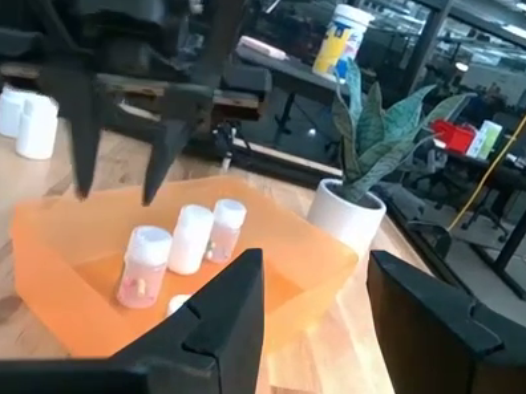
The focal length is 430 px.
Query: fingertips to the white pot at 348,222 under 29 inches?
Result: yep
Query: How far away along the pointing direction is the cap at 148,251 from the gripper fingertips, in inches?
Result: Close to 7.8 inches.
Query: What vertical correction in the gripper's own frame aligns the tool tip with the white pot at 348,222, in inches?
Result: The up/down move of the end effector in its own frame that lines it up with the white pot at 348,222 is 6.7 inches down.
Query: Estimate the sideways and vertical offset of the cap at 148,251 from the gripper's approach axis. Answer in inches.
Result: The in-plane displacement from the gripper axis to the cap at 148,251 amounts to 4.5 inches to the left and 4.1 inches down.
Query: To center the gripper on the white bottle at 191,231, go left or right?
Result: Should be left.
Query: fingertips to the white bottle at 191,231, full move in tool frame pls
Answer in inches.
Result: Go 3.7 inches to the left, 4.7 inches down and 10.3 inches forward.
